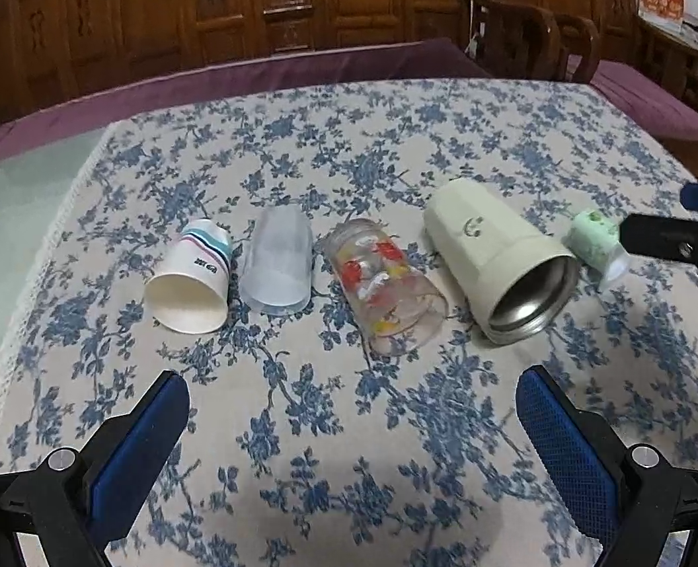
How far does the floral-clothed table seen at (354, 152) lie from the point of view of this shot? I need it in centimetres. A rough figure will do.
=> 51 centimetres.
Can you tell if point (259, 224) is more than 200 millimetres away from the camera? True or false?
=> True.
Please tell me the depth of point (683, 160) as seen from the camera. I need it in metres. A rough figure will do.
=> 0.92 metres.
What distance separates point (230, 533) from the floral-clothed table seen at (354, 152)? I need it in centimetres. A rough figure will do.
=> 45 centimetres.
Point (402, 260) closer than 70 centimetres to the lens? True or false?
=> True.
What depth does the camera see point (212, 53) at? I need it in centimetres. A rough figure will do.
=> 112 centimetres.
